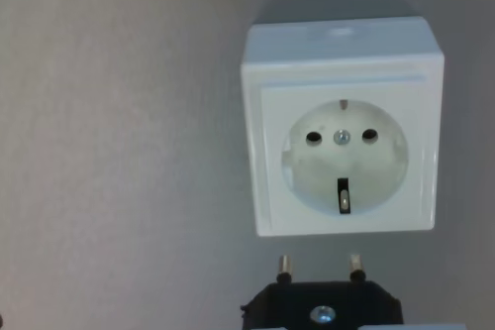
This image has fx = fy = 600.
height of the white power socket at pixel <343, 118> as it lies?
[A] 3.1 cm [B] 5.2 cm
B
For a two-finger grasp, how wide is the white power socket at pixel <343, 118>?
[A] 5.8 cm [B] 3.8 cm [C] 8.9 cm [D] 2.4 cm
A
